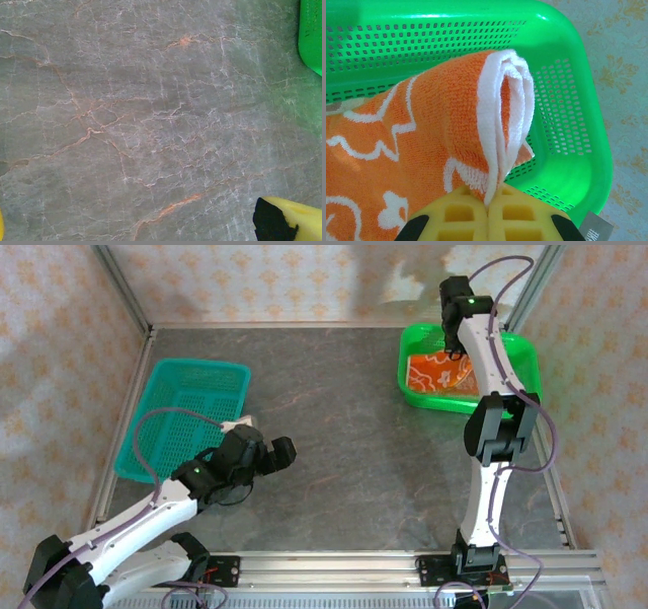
| lateral and vertical end effector move to the green basket at x=317, y=19 (inches; positive means left and down) | -10.9, -1.6 |
| forward distance from fingertips along the approach axis to the green basket at x=317, y=19 (inches) | 13.0 |
